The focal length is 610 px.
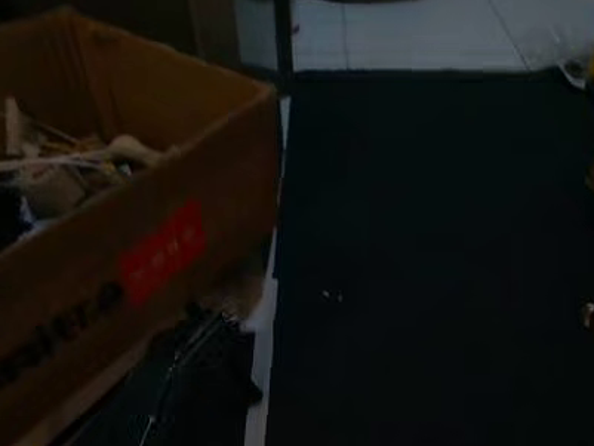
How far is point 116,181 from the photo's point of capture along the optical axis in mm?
623

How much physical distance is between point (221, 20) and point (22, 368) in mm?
528

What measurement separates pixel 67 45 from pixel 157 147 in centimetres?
14.9

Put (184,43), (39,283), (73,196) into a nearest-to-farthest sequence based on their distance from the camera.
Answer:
1. (39,283)
2. (73,196)
3. (184,43)

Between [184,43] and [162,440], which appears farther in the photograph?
[184,43]

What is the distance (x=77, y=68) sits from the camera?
0.764m

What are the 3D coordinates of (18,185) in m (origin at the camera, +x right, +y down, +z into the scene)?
(-0.231, -0.030, 0.543)

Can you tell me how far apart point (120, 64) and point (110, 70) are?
0.027 meters

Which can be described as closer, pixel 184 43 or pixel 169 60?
pixel 169 60

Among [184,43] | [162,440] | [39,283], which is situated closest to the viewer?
[162,440]

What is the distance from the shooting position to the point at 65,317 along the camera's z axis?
1.624 ft

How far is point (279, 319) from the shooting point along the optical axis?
42.64 inches

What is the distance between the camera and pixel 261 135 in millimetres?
608

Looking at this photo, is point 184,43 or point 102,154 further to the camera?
point 184,43

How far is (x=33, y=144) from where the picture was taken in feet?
2.377

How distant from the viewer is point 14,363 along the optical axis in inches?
18.52

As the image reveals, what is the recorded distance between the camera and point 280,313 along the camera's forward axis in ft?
3.582

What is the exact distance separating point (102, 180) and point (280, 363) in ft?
1.674

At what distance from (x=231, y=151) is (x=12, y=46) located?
0.983 ft

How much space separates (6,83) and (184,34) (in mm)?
237

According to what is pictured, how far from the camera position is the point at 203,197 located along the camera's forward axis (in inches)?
22.52

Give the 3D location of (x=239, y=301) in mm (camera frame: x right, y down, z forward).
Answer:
(-101, 143, 1120)

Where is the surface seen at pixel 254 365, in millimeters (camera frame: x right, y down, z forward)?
(-69, 235, 1015)
